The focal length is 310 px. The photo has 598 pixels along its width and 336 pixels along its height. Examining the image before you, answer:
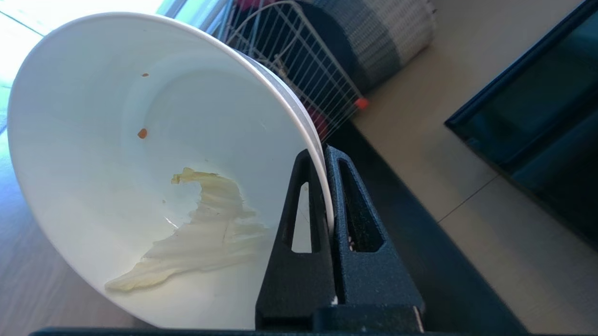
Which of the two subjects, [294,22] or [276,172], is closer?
[276,172]

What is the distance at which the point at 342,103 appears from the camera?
1077mm

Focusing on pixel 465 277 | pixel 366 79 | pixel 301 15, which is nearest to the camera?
pixel 465 277

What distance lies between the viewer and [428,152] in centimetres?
88.1

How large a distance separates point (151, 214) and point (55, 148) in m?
0.058

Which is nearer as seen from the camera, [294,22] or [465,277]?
[465,277]

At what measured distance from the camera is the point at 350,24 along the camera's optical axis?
3.051 ft

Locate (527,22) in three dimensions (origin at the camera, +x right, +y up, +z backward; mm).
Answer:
(619, 394, -833)

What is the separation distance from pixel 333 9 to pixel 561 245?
0.823 metres

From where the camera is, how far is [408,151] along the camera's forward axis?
3.050ft

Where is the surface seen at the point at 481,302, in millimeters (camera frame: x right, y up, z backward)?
(383, -281, -645)

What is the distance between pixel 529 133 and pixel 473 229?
24.1cm

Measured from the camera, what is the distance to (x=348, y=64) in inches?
38.47

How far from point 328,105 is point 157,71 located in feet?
3.154

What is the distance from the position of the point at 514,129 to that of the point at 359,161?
1.555ft

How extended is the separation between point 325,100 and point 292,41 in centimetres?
23.9

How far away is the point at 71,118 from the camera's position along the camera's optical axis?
0.146 m

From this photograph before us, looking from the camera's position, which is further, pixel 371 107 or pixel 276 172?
pixel 371 107

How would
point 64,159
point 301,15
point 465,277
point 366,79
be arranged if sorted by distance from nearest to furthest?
point 64,159 → point 465,277 → point 301,15 → point 366,79

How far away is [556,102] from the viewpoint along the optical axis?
607 mm

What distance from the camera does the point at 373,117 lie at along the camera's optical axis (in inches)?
42.57

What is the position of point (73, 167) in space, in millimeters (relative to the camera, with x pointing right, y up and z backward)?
(-115, 0, -157)

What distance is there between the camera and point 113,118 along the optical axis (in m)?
0.159
